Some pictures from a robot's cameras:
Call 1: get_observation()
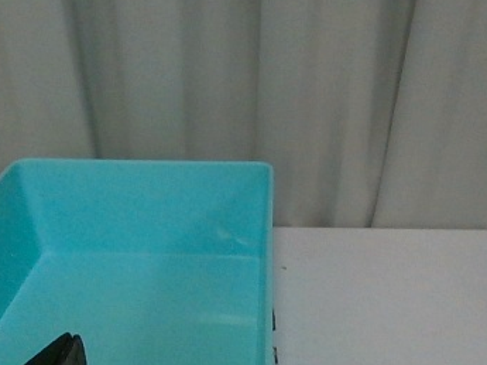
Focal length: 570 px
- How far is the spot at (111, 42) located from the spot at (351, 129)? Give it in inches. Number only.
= 9.4
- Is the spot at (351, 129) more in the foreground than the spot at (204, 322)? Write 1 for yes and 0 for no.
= 0
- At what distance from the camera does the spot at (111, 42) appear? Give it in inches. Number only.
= 20.8
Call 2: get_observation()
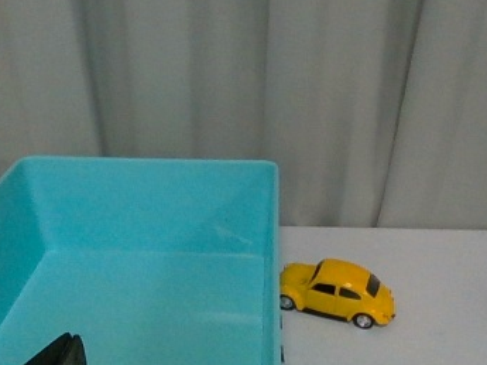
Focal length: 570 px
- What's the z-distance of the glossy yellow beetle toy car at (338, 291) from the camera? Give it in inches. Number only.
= 18.4
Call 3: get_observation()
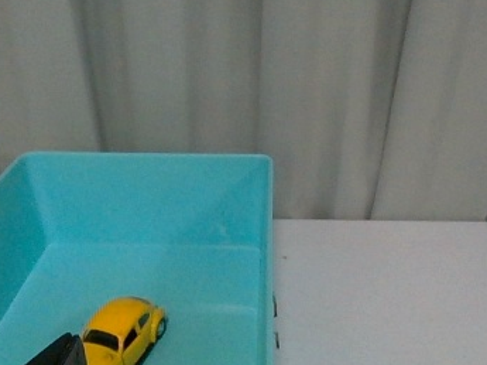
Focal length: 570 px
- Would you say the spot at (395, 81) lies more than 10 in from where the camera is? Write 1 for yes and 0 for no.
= 1
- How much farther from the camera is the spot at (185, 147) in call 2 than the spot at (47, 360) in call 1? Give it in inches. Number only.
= 19.1
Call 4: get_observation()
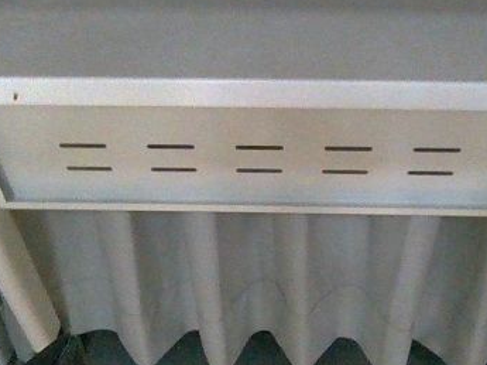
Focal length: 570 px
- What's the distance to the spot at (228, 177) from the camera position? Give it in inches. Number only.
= 22.4
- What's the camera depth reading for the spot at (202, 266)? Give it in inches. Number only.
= 27.8
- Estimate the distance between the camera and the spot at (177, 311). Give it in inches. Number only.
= 31.5
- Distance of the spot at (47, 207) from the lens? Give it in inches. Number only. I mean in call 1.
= 21.5
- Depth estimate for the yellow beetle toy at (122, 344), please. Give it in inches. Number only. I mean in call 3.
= 15.9
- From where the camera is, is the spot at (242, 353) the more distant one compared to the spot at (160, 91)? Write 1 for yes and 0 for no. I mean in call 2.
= 0
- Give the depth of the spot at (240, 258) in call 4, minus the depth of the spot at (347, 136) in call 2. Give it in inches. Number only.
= 7.1
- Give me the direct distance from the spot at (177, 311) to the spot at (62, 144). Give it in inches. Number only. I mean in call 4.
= 13.9
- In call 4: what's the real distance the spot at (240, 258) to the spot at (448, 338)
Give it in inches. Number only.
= 12.5
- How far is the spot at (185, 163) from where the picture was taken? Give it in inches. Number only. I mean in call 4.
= 22.0
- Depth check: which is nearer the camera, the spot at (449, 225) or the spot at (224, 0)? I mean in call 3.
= spot at (224, 0)
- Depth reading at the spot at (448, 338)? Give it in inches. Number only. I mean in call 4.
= 30.5
